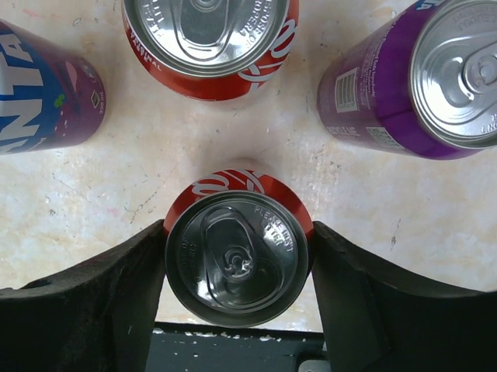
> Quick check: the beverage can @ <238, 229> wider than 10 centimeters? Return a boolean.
False
